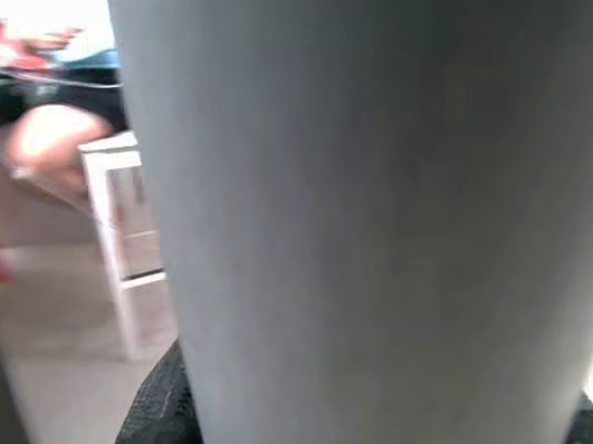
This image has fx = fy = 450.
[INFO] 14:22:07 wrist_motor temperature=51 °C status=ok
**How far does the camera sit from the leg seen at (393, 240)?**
0.047 m

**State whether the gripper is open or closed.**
Open, with its fingers spread apart.

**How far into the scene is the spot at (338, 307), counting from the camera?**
0.052 m

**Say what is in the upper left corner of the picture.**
It is a blurry, partly visible person with a bare leg.

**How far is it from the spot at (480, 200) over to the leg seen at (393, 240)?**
0.010 m

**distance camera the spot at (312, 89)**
0.044 m

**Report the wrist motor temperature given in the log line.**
The wrist motor temperature is 51 °C.

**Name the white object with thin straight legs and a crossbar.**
It looks like a white stool.

